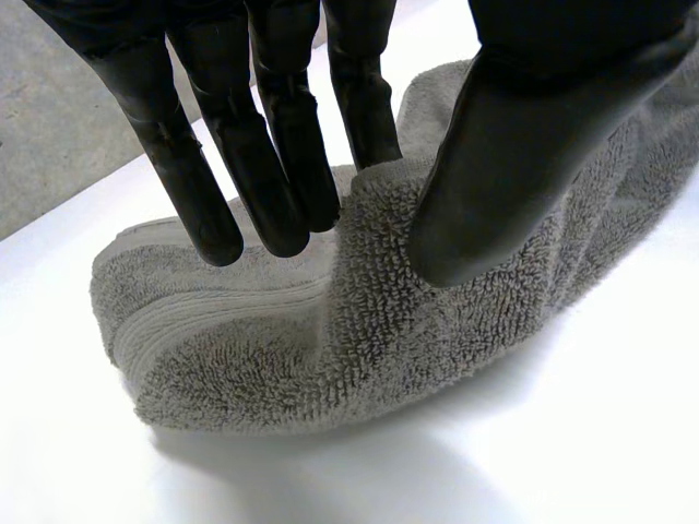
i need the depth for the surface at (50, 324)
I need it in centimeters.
The depth is 41.0 centimeters.
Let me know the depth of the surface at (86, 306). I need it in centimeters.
Roughly 42.2 centimeters from the viewpoint.
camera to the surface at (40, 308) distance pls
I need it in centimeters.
The camera is 43.2 centimeters from the surface at (40, 308).
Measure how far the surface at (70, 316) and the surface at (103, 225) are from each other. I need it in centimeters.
About 16.0 centimeters apart.
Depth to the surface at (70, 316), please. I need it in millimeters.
About 414 millimeters from the camera.
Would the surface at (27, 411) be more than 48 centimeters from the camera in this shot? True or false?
False.
